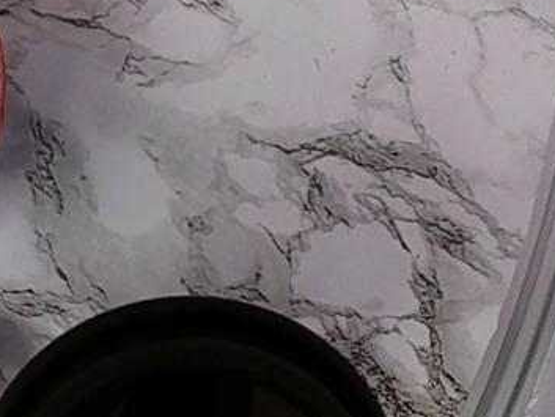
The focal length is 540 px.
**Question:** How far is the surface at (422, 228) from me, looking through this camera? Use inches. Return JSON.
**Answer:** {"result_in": 9.3}

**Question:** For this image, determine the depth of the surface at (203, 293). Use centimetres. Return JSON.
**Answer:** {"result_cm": 21.1}

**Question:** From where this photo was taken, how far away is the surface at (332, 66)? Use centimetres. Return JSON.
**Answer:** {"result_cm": 23.8}

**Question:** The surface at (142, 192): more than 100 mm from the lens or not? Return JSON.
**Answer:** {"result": true}

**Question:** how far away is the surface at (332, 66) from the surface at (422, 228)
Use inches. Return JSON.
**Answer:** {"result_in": 3.2}

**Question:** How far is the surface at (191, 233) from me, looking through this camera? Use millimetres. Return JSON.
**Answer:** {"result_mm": 214}

